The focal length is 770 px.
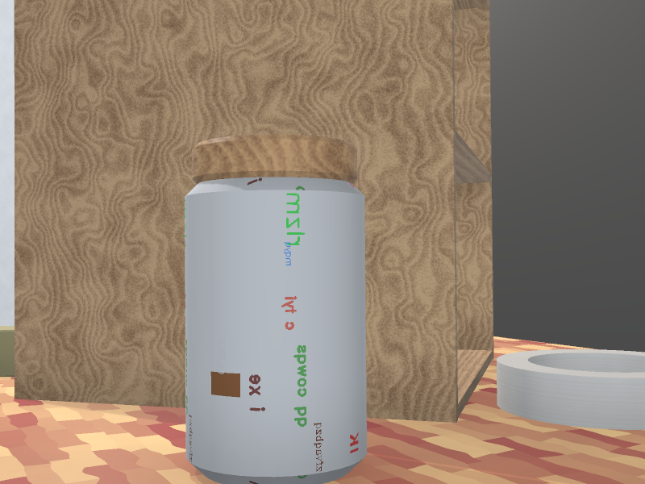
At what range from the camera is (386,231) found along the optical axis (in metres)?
0.39

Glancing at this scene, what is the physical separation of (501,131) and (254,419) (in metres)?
0.96

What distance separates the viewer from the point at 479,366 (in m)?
0.52

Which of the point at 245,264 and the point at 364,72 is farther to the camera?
the point at 364,72

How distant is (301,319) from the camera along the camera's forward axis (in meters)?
0.27

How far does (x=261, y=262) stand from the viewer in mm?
267

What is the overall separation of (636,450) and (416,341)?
0.362 feet

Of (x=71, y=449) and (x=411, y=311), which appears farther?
(x=411, y=311)

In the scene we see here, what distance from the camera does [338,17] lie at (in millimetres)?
397

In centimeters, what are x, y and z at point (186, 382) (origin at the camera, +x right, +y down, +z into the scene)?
(-5.1, 5.3, 29.1)

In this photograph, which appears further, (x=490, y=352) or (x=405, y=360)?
(x=490, y=352)

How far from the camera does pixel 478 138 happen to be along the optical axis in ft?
1.99

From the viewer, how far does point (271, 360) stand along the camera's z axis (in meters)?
0.27

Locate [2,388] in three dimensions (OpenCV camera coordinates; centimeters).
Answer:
(-20.1, 9.2, 48.6)

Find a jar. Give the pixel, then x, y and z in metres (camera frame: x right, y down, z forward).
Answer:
[275, 310], at (-0.016, 0.024, 0.267)

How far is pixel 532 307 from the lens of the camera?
1.10 m

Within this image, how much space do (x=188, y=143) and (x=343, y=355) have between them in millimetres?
189

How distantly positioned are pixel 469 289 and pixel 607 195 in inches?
18.35
